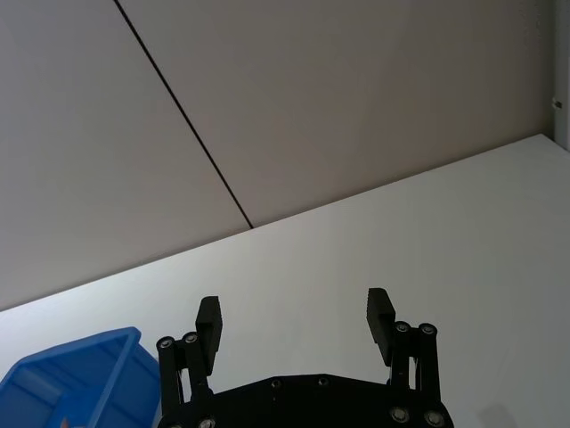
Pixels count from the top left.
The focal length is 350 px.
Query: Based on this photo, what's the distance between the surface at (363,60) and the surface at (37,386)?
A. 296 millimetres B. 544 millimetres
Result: B. 544 millimetres
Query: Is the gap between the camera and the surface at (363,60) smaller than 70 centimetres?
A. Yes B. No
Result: A. Yes
